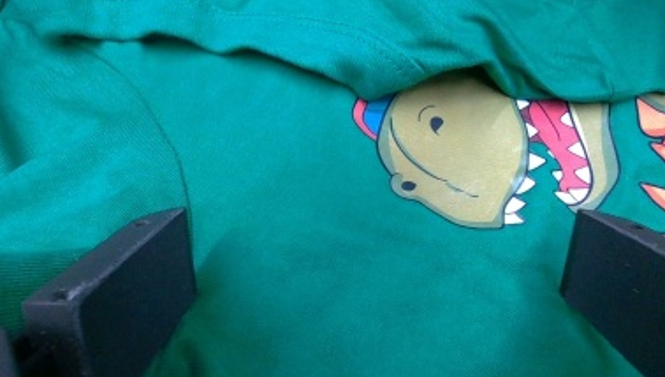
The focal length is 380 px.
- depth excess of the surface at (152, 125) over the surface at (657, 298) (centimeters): 4.4
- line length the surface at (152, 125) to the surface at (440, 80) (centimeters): 8.8
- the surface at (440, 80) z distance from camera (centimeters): 12.3
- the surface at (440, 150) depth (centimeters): 11.2
